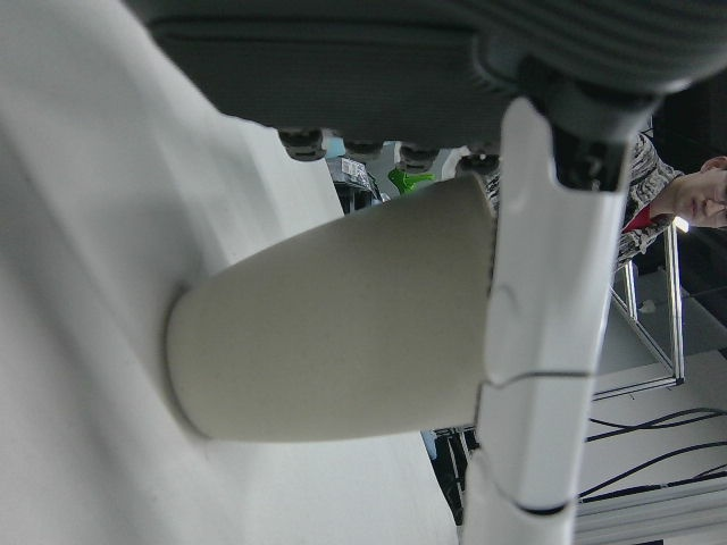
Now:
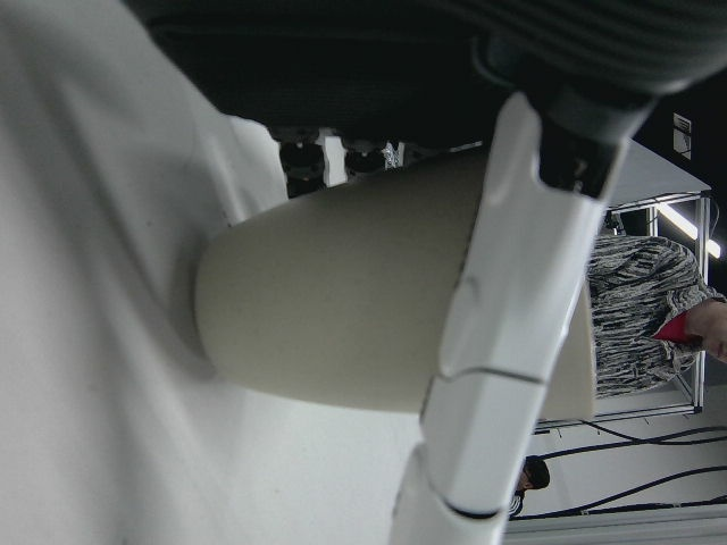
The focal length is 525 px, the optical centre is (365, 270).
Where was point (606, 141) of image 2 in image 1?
on the gripper
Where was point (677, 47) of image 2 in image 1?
on the gripper
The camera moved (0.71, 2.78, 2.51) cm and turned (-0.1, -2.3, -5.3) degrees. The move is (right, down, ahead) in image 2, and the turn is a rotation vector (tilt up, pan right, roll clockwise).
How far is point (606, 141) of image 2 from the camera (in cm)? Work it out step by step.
Same point in image 1: it moves with the camera, so can't triangulate
Depth by eye ≈ 7.8 cm
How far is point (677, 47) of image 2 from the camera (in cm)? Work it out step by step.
Same point in image 1: it moves with the camera, so can't triangulate
Depth by eye ≈ 6.8 cm
